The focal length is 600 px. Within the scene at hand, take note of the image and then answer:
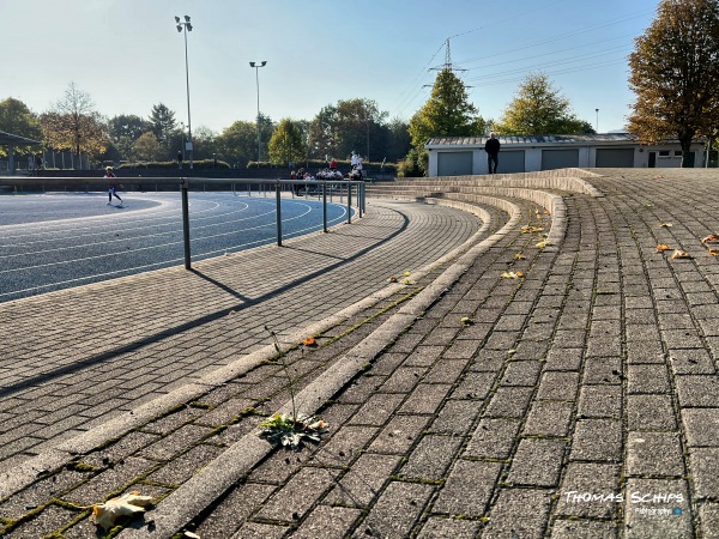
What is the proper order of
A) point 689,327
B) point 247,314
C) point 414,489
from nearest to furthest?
point 414,489, point 689,327, point 247,314

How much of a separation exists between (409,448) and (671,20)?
1646 inches

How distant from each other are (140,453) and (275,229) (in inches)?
405

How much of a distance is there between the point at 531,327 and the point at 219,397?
6.51 ft

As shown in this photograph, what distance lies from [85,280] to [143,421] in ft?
17.6

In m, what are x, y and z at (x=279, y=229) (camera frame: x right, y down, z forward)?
(-1.44, -0.73, 10.88)

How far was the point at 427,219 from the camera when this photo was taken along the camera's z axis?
52.5 feet

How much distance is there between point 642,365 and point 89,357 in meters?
3.75

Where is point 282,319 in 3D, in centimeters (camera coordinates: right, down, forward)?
(-73, 47, 569)

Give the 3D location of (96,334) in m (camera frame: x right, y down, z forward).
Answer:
(-2.24, 0.56, 5.12)

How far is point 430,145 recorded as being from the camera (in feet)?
138

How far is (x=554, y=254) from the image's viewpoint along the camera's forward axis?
5.96 meters

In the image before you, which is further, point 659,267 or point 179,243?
point 179,243

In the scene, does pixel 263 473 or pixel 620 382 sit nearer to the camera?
pixel 263 473

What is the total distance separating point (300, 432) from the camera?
2.65 metres

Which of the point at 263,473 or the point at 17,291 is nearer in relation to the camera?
the point at 263,473

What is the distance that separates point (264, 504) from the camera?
212cm

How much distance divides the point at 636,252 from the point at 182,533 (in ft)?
16.4

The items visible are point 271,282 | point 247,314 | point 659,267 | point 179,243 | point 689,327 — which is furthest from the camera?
point 179,243

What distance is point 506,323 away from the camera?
4.00m

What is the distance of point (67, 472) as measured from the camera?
8.05 ft

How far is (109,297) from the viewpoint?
6.55 m

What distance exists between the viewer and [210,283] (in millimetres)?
7496
